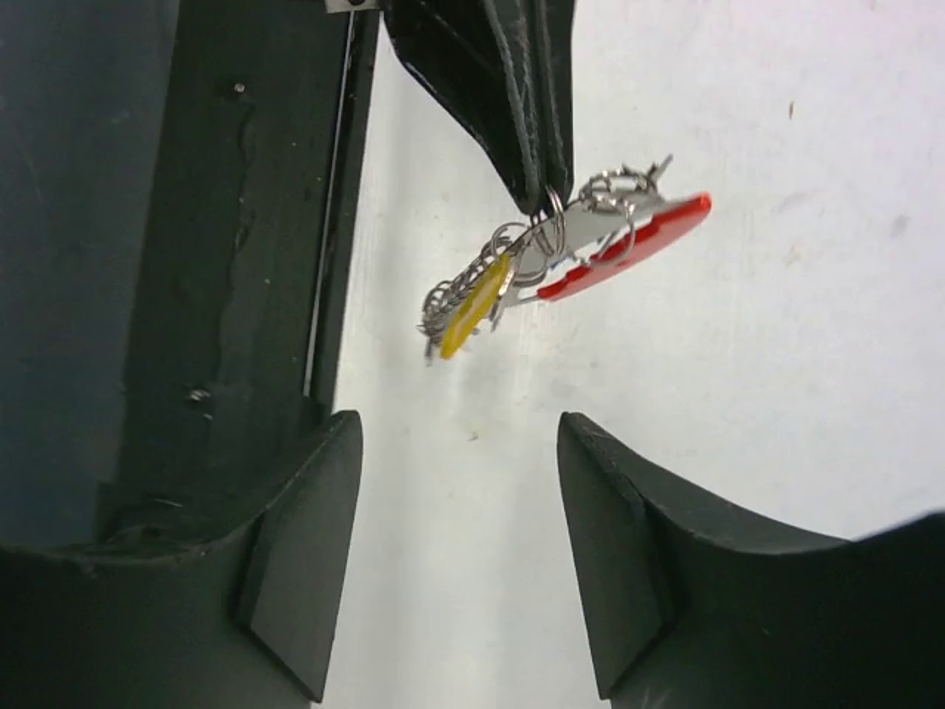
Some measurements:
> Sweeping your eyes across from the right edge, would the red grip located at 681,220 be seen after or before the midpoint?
before
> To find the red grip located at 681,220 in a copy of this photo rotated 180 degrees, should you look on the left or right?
left
